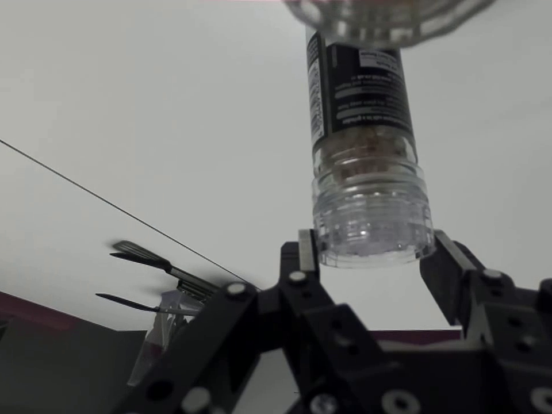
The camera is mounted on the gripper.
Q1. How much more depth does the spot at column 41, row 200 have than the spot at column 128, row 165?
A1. 0.104 m

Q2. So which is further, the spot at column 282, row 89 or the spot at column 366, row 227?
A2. the spot at column 282, row 89

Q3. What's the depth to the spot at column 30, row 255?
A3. 0.679 m

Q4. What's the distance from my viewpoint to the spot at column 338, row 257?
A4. 0.146 m

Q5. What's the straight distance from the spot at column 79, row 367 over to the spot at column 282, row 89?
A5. 1.643 m

